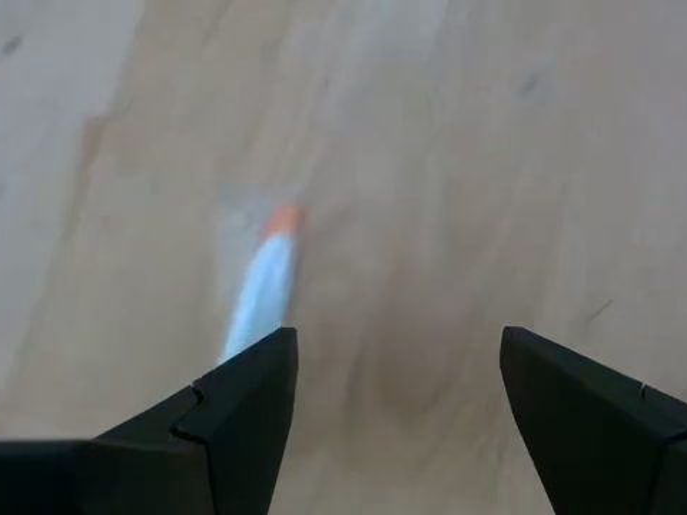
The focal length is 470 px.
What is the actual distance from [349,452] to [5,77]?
6.22 inches

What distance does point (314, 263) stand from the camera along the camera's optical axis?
138mm

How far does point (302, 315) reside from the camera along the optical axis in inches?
5.36

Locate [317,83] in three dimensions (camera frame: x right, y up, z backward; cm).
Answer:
(-0.8, 5.4, -14.4)

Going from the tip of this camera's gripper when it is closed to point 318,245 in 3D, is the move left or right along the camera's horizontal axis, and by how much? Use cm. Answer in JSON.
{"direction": "left", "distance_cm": 2.0}

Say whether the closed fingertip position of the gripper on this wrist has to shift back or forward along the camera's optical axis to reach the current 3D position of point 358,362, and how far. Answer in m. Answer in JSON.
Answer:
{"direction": "forward", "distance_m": 0.025}

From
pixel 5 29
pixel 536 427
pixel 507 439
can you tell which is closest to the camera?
pixel 536 427

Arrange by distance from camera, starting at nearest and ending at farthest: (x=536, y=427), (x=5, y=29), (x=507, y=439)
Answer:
(x=536, y=427) < (x=507, y=439) < (x=5, y=29)

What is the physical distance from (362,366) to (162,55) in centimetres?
11.5

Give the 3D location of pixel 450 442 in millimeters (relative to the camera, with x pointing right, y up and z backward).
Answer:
(30, -53, -130)

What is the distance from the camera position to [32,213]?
5.63 inches

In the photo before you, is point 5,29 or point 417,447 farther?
point 5,29

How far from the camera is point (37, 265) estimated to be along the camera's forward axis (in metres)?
0.141

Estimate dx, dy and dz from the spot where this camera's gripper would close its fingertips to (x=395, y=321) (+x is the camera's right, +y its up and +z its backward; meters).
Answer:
(0.003, 0.002, -0.026)

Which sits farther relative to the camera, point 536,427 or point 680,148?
point 680,148

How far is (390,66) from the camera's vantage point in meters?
0.144

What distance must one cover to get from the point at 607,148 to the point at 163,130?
0.446 ft

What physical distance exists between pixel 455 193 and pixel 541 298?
4.0cm

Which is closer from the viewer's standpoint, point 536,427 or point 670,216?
point 536,427

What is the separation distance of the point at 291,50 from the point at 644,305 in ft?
0.432

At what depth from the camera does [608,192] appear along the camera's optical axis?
5.38 inches

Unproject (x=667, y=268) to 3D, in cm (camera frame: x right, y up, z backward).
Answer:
(9.6, -0.3, -13.3)

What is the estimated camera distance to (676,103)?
139 mm

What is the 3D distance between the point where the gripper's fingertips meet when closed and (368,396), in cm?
3.1

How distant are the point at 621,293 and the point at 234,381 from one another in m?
0.115

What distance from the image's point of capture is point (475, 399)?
131 mm

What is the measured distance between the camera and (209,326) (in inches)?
5.38
